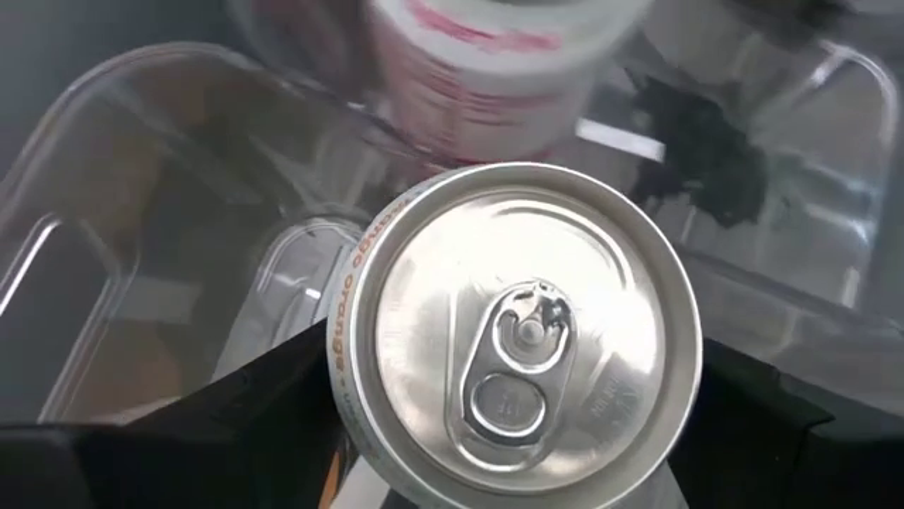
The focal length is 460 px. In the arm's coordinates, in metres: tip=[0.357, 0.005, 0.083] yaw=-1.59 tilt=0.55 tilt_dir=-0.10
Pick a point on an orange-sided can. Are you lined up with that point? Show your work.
Orange-sided can: at (516, 332)
Where the gripper would land: (498, 339)
Offset right in the image ≈ -0.003 m
Offset up in the image ≈ 0.000 m
Image right, in the arm's axes = (cos(yaw), sin(yaw)) = (cos(-1.59), sin(-1.59)) = (-0.019, -1.000)
Image up, in the arm's axes = (-sin(yaw), cos(yaw)) = (1.000, -0.019)
Move = offset right × image right + offset up × image up = -0.003 × (-0.019, -1.000) + 0.000 × (1.000, -0.019) = (0.000, 0.003) m
Goal = tip + move = (0.357, 0.005) + (0.000, 0.003) = (0.357, 0.008) m
Length of the move = √(0.000² + 0.003²) = 0.003 m
Lined up (within 0.02 m)? 0.003 < 0.02, so yes
